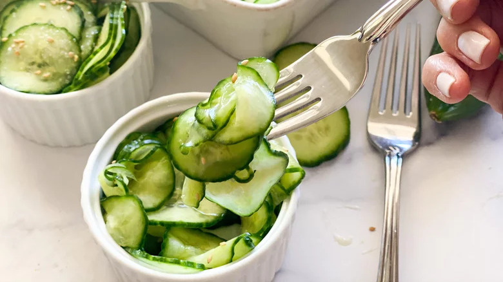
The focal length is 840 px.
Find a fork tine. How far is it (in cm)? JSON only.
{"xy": [416, 76], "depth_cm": 39.8}
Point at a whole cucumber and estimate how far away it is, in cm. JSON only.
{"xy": [450, 109], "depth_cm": 38.8}
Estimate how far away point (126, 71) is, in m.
0.375
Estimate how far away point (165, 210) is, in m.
0.339
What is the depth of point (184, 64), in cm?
42.1
